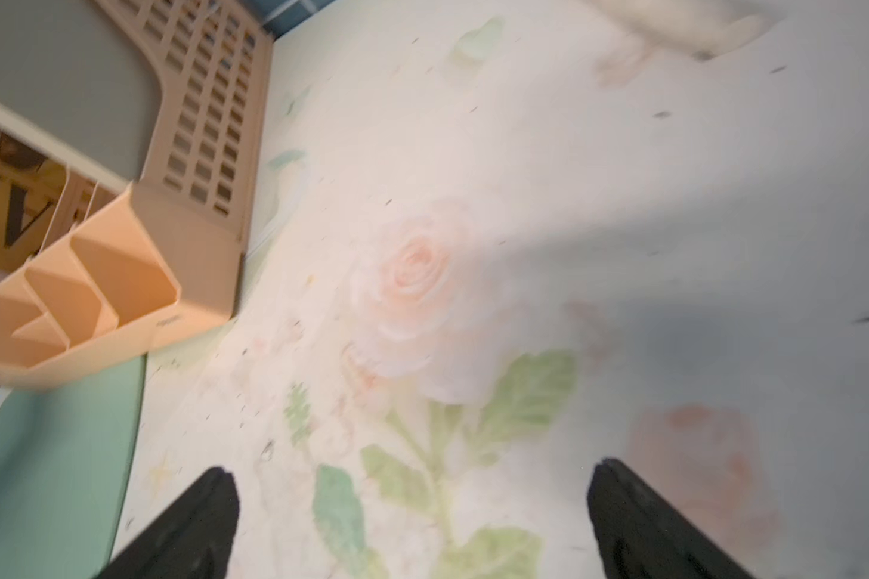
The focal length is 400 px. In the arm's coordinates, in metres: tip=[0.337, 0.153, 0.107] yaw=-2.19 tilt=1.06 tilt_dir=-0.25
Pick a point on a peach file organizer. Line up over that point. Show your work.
Peach file organizer: at (128, 282)
Going straight down, the gripper lands at: (527, 471)
Offset right in the image ≈ -0.292 m
Offset up in the image ≈ 0.124 m
Image right, in the arm's axes = (cos(yaw), sin(yaw)) = (cos(-2.19), sin(-2.19)) = (-0.580, -0.814)
Image up, in the arm's axes = (-sin(yaw), cos(yaw)) = (0.814, -0.580)
Move = offset right * image right + offset up * image up = -0.292 * (-0.580, -0.814) + 0.124 * (0.814, -0.580) = (0.270, 0.166) m
New position = tip + move = (0.337, 0.153) + (0.270, 0.166) = (0.607, 0.319) m
Distance to move = sqrt(0.270^2 + 0.166^2) = 0.317 m
Lined up before the move (within 0.02 m)? 0.317 >= 0.02, so no
